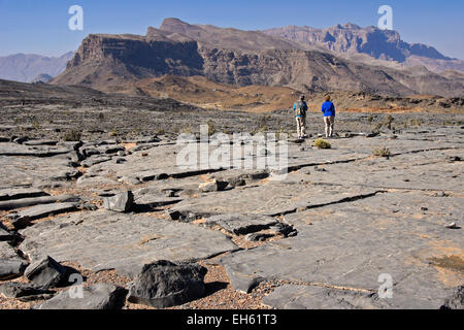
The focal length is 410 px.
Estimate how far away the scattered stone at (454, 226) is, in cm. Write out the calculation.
Endpoints: (445, 226), (460, 226)
Physical size ≈ 18.8 cm
Apparent size = 460 − 445 = 15 px
Depth = focal length × physical size / apparent size = 410 × 18.8 / 15 = 513.9 cm
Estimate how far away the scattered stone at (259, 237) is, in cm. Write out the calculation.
Endpoints: (244, 238), (274, 235)
Physical size ≈ 35.9 cm
Apparent size = √((274 − 244)² + (238 − 235)²) = 30 px
Depth = focal length × physical size / apparent size = 410 × 35.9 / 30 = 490.6 cm
